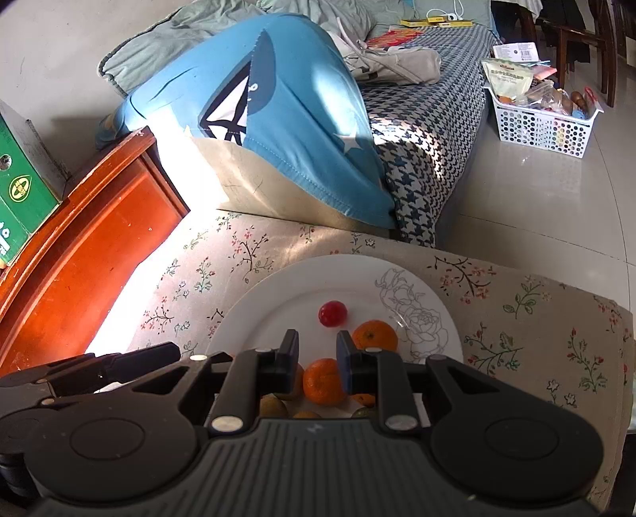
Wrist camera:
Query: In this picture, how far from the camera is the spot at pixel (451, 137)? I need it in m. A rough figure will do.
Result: approximately 0.49 meters
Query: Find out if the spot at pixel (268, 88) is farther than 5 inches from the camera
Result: yes
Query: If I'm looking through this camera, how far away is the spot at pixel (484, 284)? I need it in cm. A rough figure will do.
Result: approximately 21 centimeters
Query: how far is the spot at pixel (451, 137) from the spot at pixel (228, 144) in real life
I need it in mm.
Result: approximately 431 millimeters
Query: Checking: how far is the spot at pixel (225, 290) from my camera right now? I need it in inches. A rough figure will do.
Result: approximately 12 inches
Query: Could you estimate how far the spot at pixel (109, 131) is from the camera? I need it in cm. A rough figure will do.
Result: approximately 42 centimeters
